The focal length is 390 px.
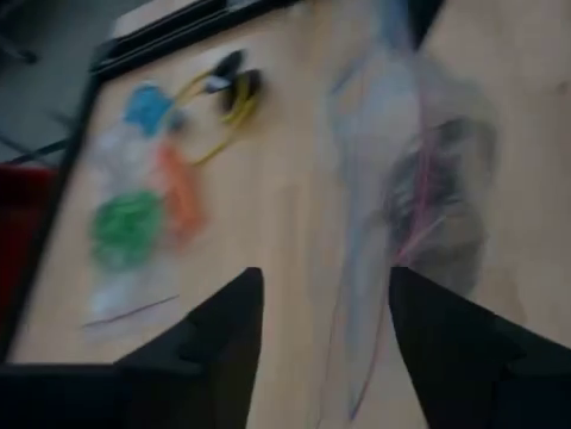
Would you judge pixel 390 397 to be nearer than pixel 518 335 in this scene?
No

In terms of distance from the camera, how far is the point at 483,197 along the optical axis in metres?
0.297

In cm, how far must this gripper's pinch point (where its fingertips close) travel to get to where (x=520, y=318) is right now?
21.0

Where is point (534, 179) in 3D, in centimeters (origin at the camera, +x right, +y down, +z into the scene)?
(19.0, -2.7, 28.6)

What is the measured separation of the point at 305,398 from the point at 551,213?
0.229 m

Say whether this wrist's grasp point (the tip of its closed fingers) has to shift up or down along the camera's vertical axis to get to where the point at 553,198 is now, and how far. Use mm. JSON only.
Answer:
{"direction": "up", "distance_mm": 32}

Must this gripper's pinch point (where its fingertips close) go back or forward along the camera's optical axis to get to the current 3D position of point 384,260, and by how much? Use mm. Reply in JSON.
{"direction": "forward", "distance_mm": 204}

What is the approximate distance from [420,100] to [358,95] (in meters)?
0.067

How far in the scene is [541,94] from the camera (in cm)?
31.1

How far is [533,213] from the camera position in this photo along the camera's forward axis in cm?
27.6

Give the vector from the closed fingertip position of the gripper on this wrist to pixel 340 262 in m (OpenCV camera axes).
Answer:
(0.034, 0.021, 0.222)

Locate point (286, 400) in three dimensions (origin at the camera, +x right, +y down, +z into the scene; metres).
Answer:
(0.001, 0.147, 0.301)

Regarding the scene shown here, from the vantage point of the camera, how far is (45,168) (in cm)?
132.7

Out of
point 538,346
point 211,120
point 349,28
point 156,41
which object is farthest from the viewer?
point 156,41

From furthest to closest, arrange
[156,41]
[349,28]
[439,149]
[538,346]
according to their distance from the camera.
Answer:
[156,41], [349,28], [439,149], [538,346]

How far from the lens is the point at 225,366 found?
64mm

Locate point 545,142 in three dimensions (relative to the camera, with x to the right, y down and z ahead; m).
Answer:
(0.203, -0.056, 0.294)

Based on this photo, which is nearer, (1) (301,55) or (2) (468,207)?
(2) (468,207)

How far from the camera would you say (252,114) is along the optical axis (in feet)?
1.521

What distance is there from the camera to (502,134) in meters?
0.313

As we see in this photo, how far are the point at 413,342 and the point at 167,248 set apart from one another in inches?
14.30

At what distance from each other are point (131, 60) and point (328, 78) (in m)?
0.375

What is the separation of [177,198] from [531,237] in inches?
13.23

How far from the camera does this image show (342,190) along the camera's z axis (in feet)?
1.186

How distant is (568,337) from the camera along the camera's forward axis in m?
0.236

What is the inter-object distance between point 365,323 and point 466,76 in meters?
0.243

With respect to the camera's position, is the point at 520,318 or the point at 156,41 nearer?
the point at 520,318
